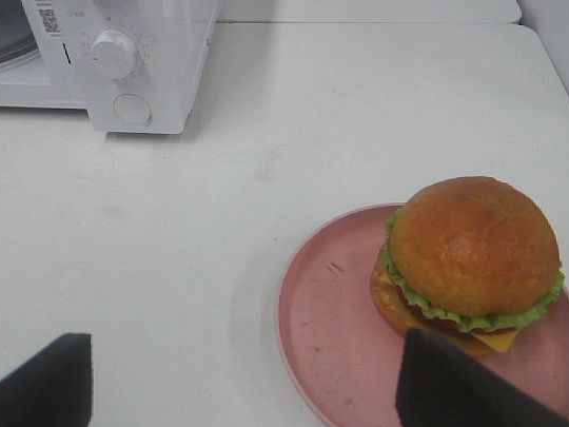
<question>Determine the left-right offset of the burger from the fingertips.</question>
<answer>Right 138 mm</answer>
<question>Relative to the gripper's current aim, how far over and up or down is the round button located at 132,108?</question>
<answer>Left 99 mm, up 4 mm</answer>
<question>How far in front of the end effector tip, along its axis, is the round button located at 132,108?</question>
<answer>412 mm</answer>
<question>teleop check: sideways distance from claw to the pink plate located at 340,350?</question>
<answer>Right 74 mm</answer>
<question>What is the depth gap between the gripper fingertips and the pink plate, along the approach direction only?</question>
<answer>226 mm</answer>
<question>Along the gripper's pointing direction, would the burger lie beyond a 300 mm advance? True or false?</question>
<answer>False</answer>
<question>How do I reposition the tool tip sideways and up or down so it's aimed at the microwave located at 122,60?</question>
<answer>Left 96 mm, up 49 mm</answer>
